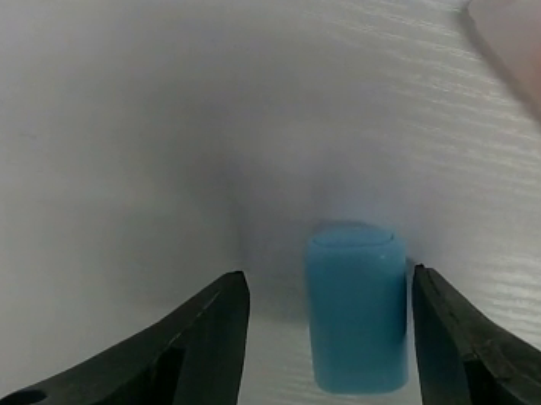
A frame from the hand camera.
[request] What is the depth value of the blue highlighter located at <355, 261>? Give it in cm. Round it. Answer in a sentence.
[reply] From the viewpoint of this photo, the blue highlighter located at <355, 261> is 14 cm away.
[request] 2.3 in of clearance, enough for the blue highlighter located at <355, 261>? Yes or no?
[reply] yes
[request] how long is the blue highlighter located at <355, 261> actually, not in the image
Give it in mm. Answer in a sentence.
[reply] End to end, the blue highlighter located at <355, 261> spans about 42 mm.
